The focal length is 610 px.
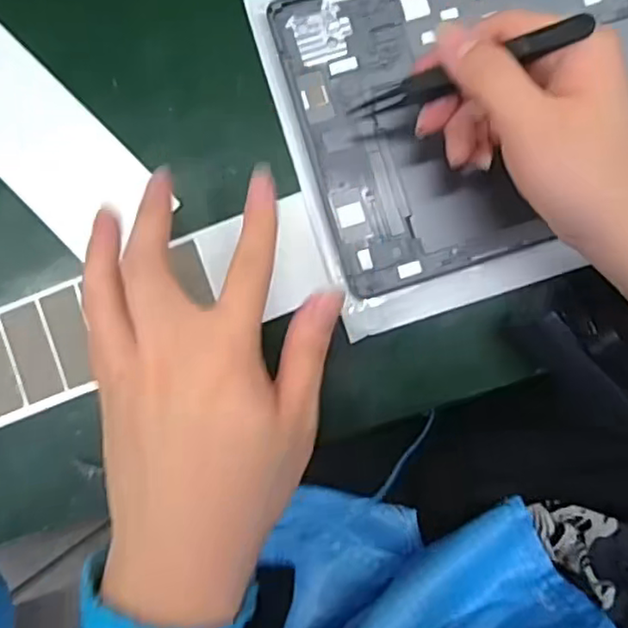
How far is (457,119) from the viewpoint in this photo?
25.8 centimetres

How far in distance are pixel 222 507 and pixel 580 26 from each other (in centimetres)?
22.7

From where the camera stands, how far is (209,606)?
24.7 centimetres

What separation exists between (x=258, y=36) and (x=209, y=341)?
0.172m

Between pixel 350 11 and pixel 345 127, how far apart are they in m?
0.066

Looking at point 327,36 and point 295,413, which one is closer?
point 295,413

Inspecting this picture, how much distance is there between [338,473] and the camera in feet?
1.384

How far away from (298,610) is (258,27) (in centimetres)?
33.7

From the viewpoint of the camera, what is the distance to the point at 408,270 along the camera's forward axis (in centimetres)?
31.4

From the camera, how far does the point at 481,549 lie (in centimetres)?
34.2

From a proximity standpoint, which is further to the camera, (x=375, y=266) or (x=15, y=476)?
(x=15, y=476)

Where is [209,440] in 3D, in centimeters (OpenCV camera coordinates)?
(-3.7, 4.4, 24.4)

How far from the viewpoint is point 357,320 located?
31.6 cm

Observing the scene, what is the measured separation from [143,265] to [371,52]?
165mm

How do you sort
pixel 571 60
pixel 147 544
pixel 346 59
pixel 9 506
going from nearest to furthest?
pixel 571 60, pixel 147 544, pixel 346 59, pixel 9 506

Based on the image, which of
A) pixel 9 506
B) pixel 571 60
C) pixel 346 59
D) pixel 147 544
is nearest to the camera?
pixel 571 60

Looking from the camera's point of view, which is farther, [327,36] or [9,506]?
[9,506]

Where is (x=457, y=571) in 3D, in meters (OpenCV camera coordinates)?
(0.076, 0.129, 0.338)

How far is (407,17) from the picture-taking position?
307mm

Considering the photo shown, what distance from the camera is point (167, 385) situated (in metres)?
0.248

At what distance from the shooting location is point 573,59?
0.212m

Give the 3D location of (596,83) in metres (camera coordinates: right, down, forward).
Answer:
(0.108, -0.088, 0.211)

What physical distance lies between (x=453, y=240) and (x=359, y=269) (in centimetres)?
5.2
